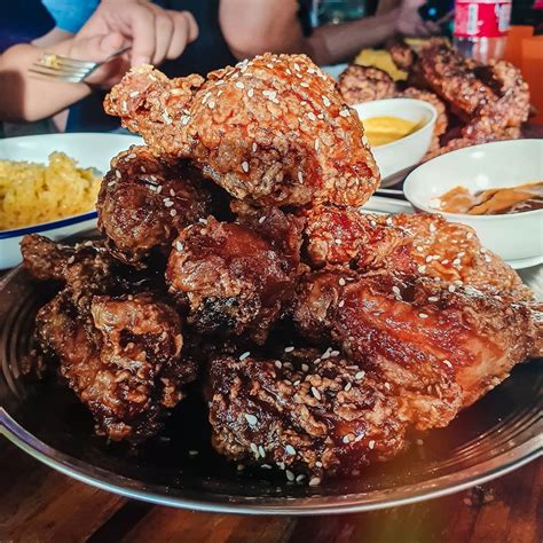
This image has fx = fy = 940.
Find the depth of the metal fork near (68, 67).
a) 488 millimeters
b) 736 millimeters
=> b
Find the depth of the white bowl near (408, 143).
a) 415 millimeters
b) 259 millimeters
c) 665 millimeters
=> c
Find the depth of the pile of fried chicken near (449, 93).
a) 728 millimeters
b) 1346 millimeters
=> a
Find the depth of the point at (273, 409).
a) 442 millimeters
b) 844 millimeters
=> a
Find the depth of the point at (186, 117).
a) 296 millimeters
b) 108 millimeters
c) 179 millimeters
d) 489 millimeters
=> d
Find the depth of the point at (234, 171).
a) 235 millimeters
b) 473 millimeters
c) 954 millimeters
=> b
